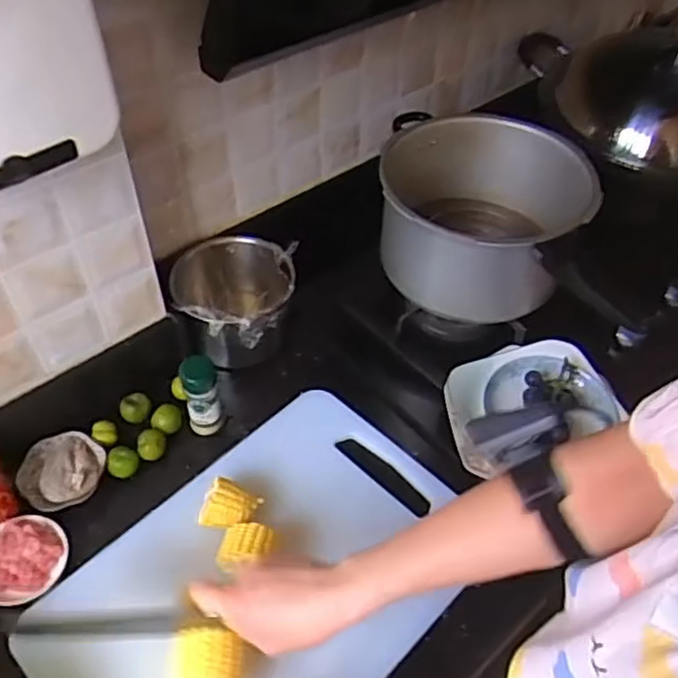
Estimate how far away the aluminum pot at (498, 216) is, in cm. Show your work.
Edges: (382, 203), (602, 203)
Real size ≈ 27.9 cm
Size in pixels = 602 - 382 = 220 px
Focal length ≈ 690 px
Distance from the camera = focal length * real size / size in pixels = 690 * 27.9 / 220 = 87.5 cm
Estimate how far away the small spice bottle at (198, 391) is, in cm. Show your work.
Edges: (193, 355), (211, 435)
Real size ≈ 9.8 cm
Size in pixels = sqrt((211 - 193)^2 + (435 - 355)^2) = 82 px
Distance from the camera = focal length * real size / size in pixels = 690 * 9.8 / 82 = 82.5 cm
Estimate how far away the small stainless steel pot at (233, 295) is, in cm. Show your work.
Edges: (232, 235), (232, 370)
Real size ≈ 17.9 cm
Size in pixels = 370 - 235 = 135 px
Distance from the camera = focal length * real size / size in pixels = 690 * 17.9 / 135 = 91.5 cm
